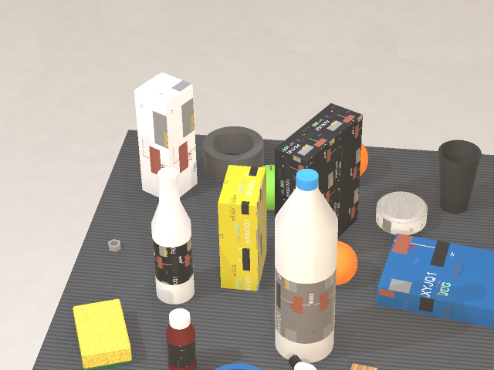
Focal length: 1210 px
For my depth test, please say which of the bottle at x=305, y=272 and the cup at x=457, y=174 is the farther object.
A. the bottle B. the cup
B.

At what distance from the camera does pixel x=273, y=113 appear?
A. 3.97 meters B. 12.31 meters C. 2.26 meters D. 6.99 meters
A.

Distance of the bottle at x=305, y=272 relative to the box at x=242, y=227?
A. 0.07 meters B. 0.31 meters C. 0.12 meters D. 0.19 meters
D.

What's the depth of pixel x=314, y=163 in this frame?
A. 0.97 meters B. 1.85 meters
B.

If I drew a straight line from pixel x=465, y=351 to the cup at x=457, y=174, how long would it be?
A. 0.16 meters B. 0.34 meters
B.

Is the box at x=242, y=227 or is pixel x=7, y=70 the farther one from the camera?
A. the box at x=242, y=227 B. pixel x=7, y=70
B.

